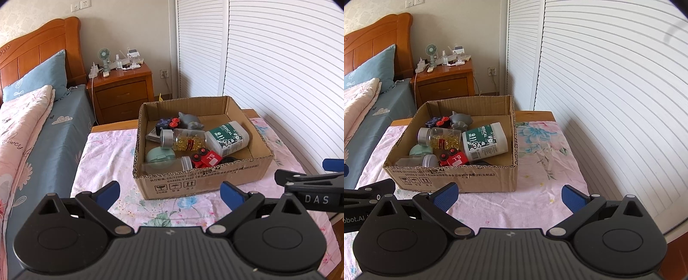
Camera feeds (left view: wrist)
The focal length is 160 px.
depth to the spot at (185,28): 1.019 m
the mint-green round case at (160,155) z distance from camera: 0.323 m
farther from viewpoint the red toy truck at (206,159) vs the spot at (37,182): the spot at (37,182)
